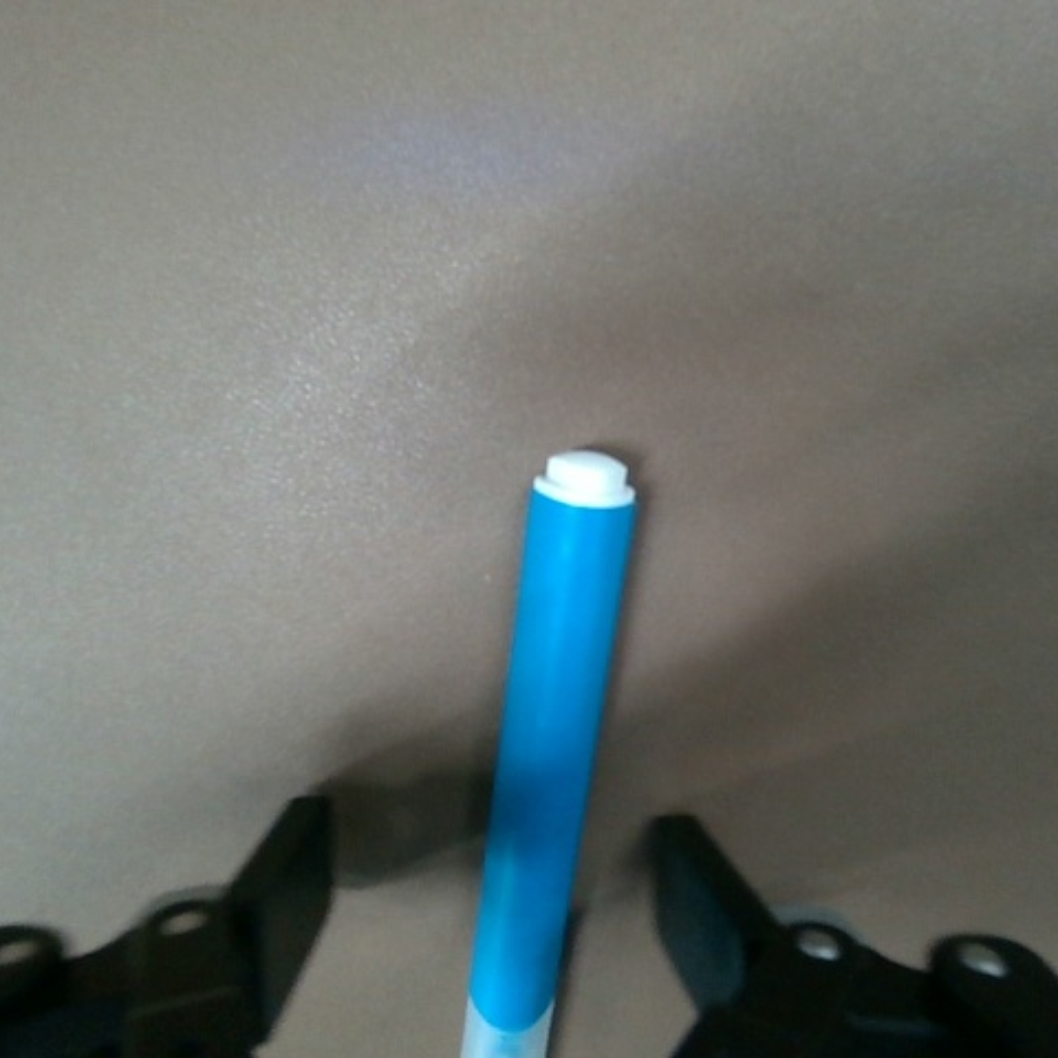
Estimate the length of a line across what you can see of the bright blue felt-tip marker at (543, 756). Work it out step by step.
Real size ~ 1.5 cm
Endpoints: (499, 751), (593, 763)
Size in the image = sqrt((593 - 499)**2 + (763 - 751)**2) = 95 px
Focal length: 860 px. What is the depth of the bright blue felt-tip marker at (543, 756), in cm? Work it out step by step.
Depth = focal length * real size / size in the image = 860 * 1.5 / 95 = 13.6 cm
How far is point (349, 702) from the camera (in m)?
0.147
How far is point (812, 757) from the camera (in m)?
0.139
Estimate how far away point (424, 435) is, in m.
0.136
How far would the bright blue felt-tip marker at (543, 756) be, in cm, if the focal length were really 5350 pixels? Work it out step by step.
Depth = focal length * real size / size in the image = 5350 * 1.5 / 95 = 84.5 cm
